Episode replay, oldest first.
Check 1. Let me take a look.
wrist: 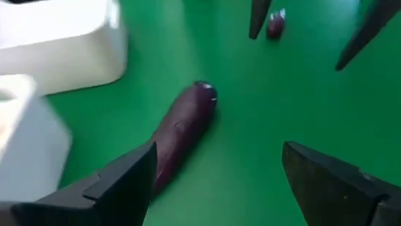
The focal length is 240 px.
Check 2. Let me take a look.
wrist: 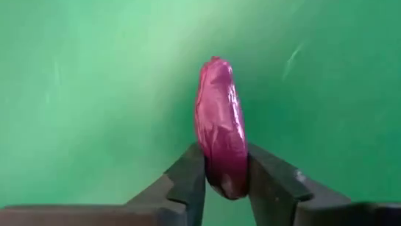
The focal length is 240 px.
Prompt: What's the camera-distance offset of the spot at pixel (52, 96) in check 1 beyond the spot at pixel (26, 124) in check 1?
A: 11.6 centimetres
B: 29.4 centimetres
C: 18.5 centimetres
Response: A

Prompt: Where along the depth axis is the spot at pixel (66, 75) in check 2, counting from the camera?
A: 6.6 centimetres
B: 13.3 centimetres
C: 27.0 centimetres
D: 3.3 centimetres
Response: B

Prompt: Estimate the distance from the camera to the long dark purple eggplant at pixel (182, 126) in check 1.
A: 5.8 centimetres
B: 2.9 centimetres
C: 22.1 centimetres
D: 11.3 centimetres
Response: C

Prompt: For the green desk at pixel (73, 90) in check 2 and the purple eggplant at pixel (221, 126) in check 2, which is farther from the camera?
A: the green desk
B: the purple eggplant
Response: A

